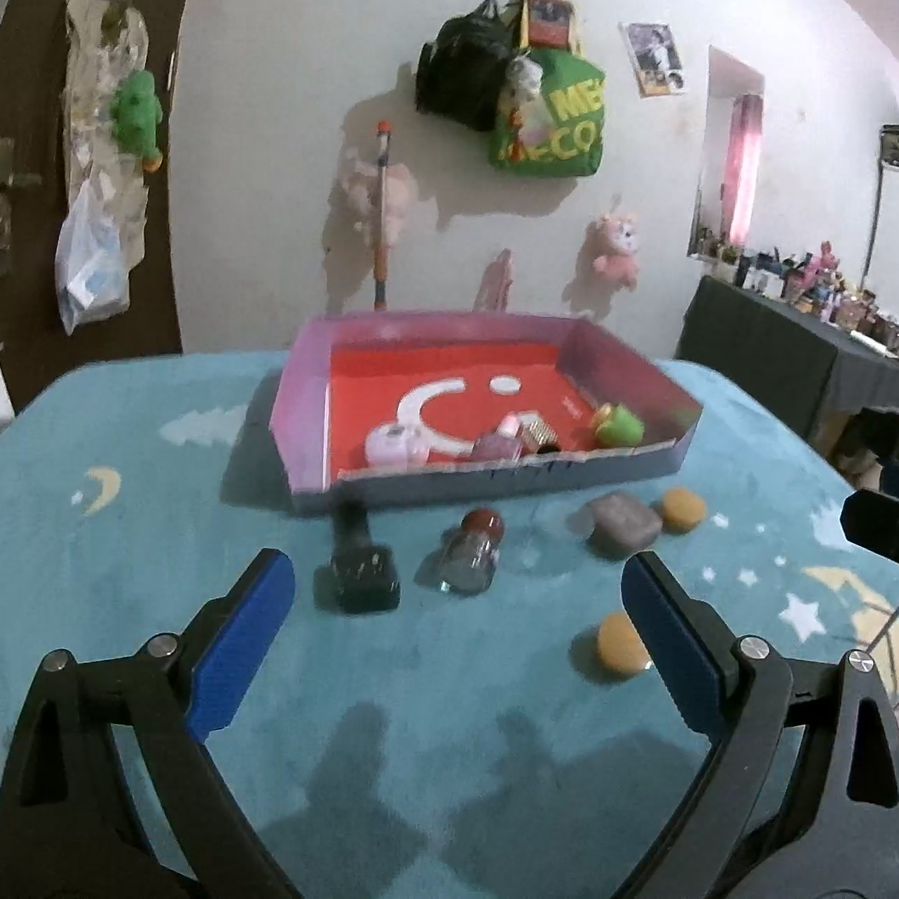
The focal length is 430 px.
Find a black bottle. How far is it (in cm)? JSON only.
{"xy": [361, 563], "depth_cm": 22.1}
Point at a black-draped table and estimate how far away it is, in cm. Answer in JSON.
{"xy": [810, 353], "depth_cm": 89.1}
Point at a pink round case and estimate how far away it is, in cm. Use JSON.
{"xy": [393, 444], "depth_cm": 29.9}
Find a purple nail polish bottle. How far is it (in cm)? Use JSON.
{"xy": [498, 444], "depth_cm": 32.1}
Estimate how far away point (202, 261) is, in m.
1.122
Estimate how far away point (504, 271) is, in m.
1.242
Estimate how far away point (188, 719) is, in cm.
5.1
